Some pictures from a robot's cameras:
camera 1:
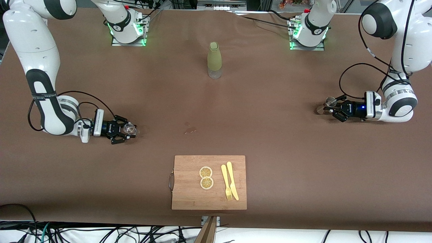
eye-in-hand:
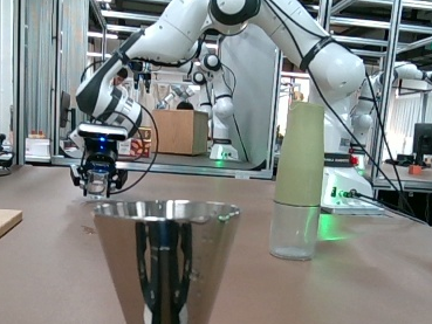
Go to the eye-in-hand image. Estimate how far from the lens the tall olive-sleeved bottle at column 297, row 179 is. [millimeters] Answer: 681
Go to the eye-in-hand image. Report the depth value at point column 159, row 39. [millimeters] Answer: 1098
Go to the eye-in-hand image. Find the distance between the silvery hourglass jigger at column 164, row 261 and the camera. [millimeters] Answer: 120
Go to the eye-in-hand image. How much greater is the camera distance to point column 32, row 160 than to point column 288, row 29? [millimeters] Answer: 1251
